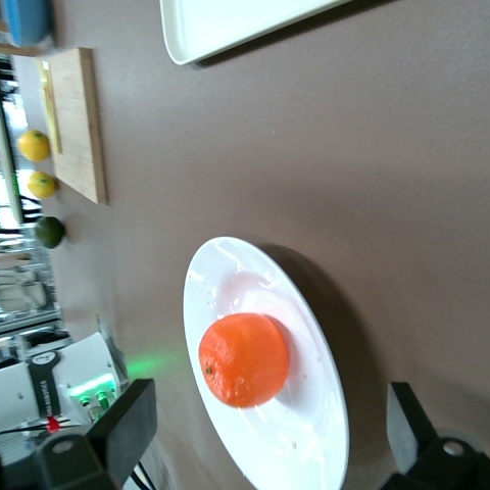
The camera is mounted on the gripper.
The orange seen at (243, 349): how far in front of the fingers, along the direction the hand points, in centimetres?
12.4 cm.
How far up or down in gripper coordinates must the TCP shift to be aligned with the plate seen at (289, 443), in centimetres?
Down: 12.6 cm.
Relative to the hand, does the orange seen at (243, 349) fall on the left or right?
Left.
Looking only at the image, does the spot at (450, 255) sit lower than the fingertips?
No.
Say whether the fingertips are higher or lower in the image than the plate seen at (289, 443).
Higher.
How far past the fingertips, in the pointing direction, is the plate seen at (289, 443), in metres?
0.156 m.
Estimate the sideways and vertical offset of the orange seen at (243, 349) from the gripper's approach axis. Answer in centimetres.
Left: 3.1 cm; down: 3.0 cm.
